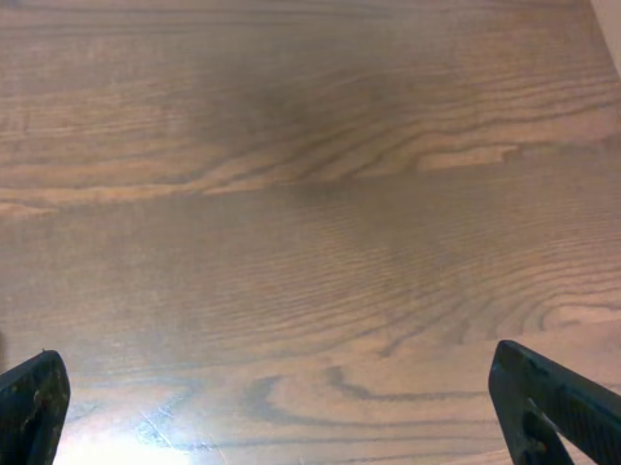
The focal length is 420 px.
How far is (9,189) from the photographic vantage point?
0.372 meters

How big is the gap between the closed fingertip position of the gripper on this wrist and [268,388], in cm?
30.1

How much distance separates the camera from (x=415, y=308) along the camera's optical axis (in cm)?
41.5

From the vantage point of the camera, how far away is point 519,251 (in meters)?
0.447

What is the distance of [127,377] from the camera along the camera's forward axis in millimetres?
355

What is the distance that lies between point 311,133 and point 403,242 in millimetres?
145

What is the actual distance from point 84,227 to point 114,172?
61 mm

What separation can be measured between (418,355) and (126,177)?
1.075 feet

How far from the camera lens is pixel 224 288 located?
0.387 metres

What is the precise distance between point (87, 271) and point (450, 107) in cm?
41.1

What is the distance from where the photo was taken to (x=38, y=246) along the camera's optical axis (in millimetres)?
366

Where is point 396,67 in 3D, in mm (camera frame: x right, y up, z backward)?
(94, 183, -474)

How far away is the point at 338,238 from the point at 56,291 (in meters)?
0.268

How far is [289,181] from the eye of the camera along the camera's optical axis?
421 millimetres

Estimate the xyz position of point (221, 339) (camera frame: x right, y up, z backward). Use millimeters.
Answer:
(-81, -97, -377)

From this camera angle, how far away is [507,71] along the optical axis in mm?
497

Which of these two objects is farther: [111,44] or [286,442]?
[111,44]

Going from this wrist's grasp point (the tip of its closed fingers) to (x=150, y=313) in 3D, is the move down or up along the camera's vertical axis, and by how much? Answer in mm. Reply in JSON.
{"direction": "down", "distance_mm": 39}

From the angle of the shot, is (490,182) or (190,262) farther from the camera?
(490,182)

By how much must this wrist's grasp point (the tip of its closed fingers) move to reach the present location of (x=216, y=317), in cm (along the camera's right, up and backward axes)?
(-7.7, -4.4, -28.6)

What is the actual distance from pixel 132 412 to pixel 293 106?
0.332 meters

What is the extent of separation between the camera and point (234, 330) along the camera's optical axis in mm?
380

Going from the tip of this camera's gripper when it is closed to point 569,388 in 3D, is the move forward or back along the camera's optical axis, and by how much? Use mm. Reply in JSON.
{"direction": "back", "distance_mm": 19}

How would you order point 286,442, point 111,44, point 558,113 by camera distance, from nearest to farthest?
point 286,442
point 111,44
point 558,113

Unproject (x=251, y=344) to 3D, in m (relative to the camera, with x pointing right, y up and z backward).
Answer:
(-0.054, -0.102, -0.380)

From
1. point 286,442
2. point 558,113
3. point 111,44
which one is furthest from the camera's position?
point 558,113

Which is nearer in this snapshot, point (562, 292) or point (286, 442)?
point (286, 442)
